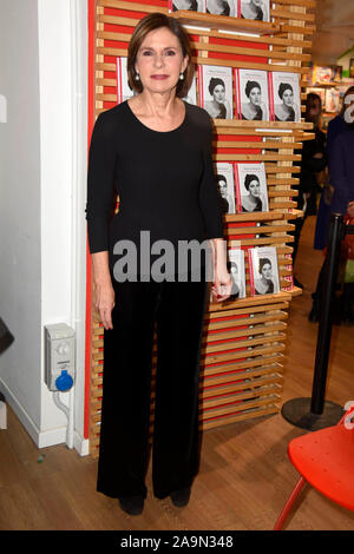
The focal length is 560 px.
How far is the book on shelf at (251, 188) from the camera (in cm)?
298.8
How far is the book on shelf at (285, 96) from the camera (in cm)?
298.2
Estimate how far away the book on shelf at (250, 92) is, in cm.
289.5
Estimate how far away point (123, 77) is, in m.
2.453
